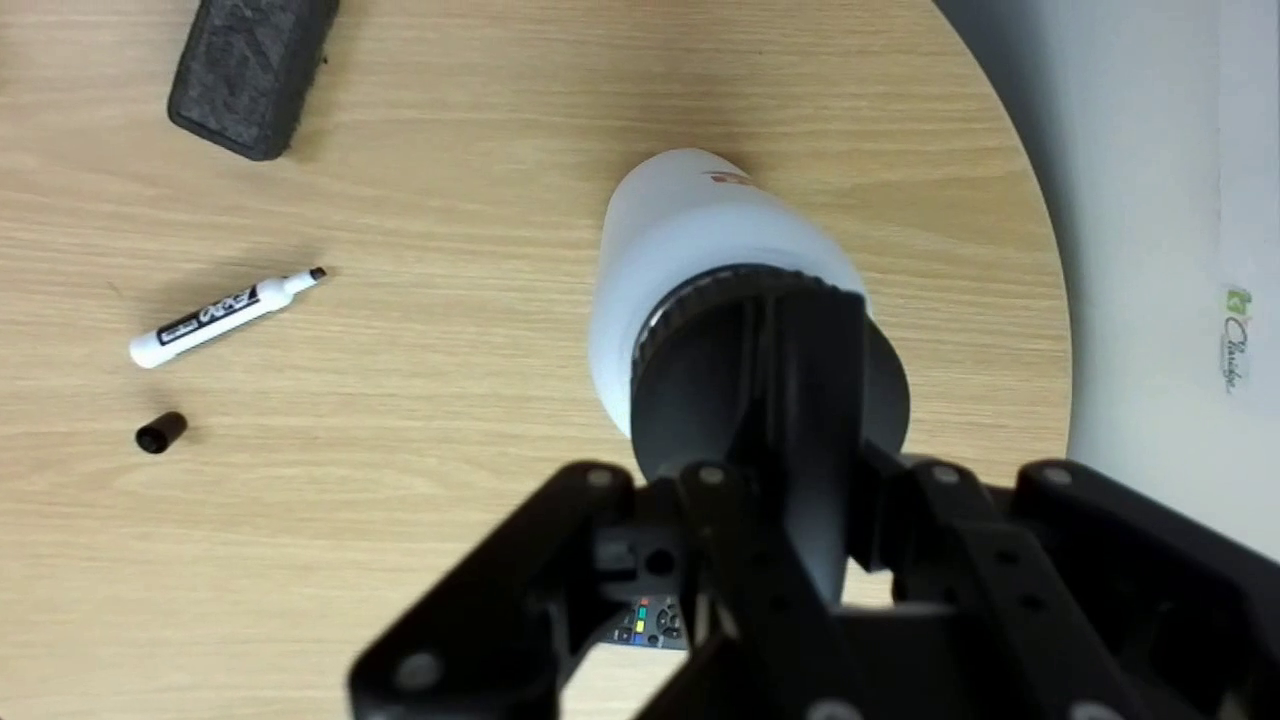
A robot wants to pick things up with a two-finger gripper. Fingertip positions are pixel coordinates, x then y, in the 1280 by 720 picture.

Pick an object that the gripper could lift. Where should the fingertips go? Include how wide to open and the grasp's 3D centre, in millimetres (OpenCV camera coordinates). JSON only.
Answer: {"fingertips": [[144, 402], [195, 450]], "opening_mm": 39, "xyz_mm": [-284, 38, 439]}

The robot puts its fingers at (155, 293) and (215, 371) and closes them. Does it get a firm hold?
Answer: Yes

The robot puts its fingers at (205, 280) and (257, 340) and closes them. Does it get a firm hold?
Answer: Yes

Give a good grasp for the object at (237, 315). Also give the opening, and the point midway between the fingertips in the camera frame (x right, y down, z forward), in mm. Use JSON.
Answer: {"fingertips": [[216, 280], [255, 338]], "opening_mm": 38, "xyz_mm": [-233, -30, 418]}

